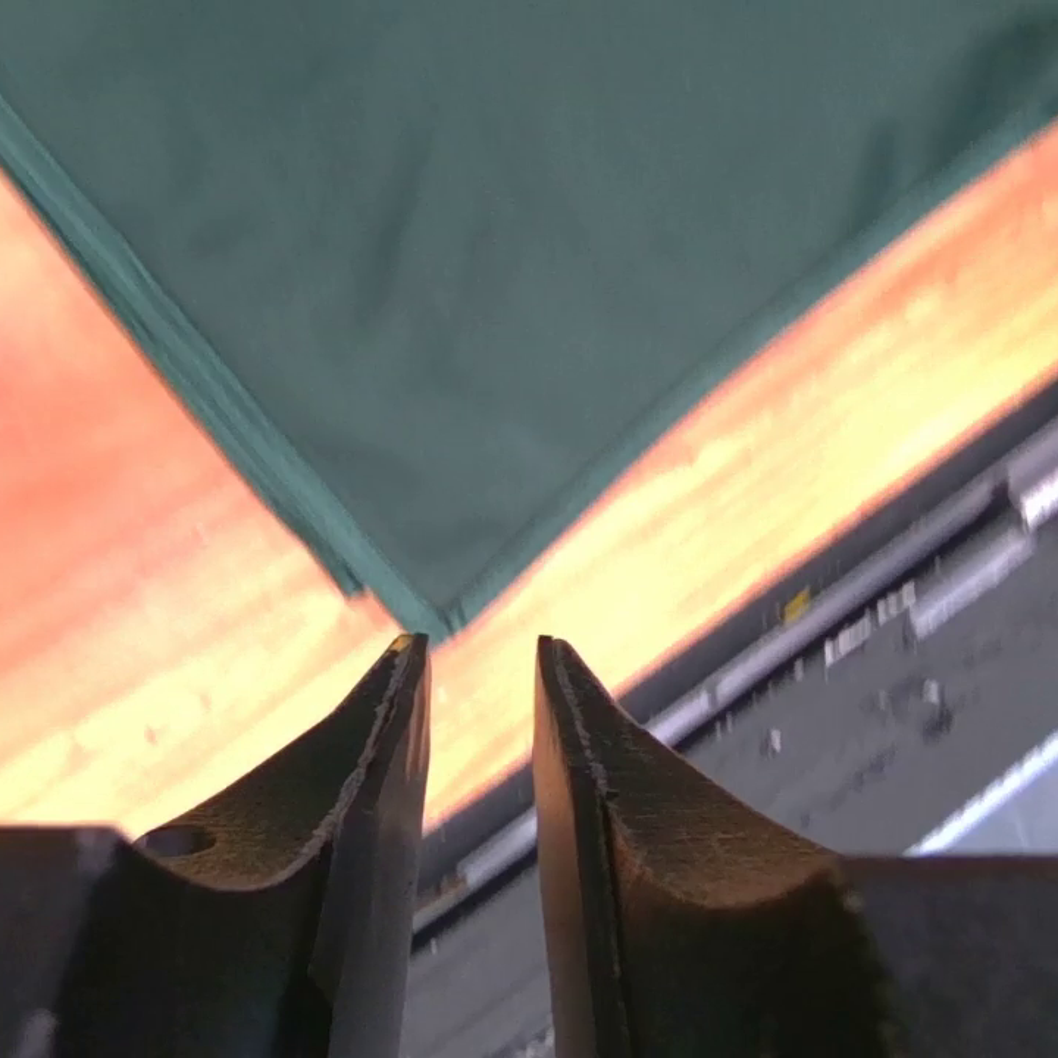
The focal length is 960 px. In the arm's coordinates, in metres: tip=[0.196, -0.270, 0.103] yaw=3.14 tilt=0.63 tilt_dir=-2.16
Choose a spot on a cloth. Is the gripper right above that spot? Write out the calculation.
Cloth: at (444, 222)
Where the gripper would land: (333, 479)
Gap right in the image ≈ 0.029 m
Gap up in the image ≈ 0.061 m
Image right, in the arm's axes = (cos(yaw), sin(yaw)) = (cos(3.14), sin(3.14)) = (-1.000, 0.002)
Image up, in the arm's axes = (-sin(yaw), cos(yaw)) = (-0.002, -1.000)
Move = gap right × image right + gap up × image up = 0.029 × (-1.000, 0.002) + 0.061 × (-0.002, -1.000) = (-0.029, -0.061) m
New position = tip + move = (0.196, -0.270) + (-0.029, -0.061) = (0.167, -0.331) m
Length of the move = √((-0.029)² + (-0.061)²) = 0.068 m
Lined up (within 0.02 m)? 0.068 ≥ 0.02, so no
